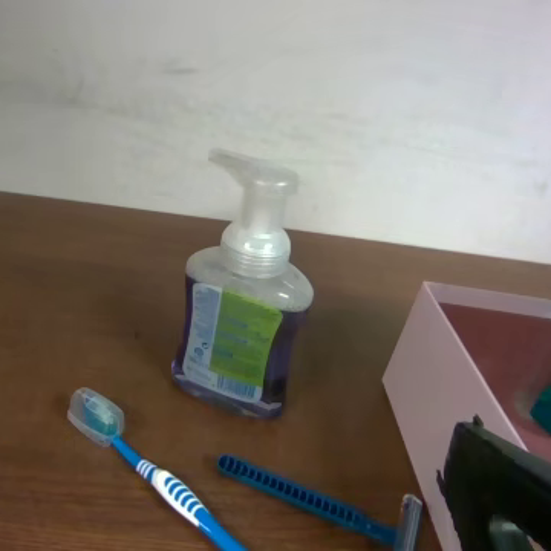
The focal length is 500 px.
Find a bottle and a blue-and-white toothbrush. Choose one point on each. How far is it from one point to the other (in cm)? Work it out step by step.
Bottle: pixel (250, 293), depth ≈ 29.1 cm
Blue-and-white toothbrush: pixel (97, 420), depth ≈ 29.9 cm
Difference across the image ≈ 11.9 cm
Depth difference = 29.9 - 29.1 = 0.8 cm
Straight-line distance = √(difference across the image² + depth difference²) = √(11.9² + 0.8²) = 11.9 cm
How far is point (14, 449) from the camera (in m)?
0.29
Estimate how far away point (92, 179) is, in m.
0.61
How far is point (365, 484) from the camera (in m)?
0.30
